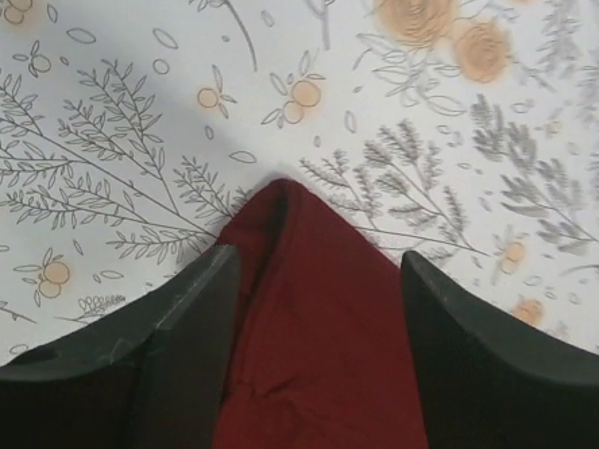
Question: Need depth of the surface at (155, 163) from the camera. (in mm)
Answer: 224 millimetres

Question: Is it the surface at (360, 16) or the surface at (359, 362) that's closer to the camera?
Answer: The surface at (360, 16)

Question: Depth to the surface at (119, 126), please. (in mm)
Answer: 217 millimetres

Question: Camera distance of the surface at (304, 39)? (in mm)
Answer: 224 millimetres

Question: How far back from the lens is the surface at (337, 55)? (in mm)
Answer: 229 millimetres

